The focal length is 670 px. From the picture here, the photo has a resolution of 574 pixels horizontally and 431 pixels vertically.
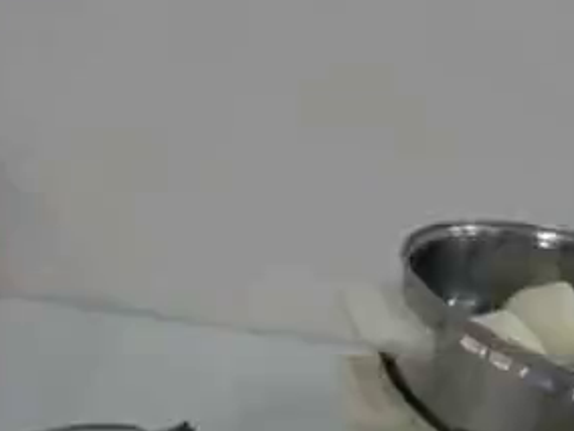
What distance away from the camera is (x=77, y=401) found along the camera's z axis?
0.606 m

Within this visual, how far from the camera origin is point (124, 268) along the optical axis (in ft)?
2.521

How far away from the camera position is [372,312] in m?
0.409

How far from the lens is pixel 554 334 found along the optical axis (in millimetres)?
479

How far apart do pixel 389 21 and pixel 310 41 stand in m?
0.078

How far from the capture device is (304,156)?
27.94 inches

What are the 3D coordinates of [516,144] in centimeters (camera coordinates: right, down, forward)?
(23.5, -7.1, 68.8)

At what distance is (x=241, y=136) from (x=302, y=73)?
3.54 inches

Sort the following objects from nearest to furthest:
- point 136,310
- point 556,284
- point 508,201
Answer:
point 556,284 < point 508,201 < point 136,310

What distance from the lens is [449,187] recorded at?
0.708m

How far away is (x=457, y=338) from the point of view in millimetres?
359

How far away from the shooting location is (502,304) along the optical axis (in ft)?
1.792

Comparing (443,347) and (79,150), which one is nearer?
(443,347)

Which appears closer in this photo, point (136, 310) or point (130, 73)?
point (130, 73)

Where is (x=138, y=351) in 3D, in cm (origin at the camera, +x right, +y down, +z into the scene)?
(-15.8, 14.5, 70.5)

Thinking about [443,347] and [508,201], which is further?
[508,201]

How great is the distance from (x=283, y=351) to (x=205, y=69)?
31.4 cm

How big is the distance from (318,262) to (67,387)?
0.295m

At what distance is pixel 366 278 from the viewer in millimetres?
748

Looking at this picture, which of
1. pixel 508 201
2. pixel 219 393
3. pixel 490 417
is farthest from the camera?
pixel 508 201

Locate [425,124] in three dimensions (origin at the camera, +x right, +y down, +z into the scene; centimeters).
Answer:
(14.1, -9.1, 68.9)

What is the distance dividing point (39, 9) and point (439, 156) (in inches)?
16.90

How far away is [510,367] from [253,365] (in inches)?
16.22
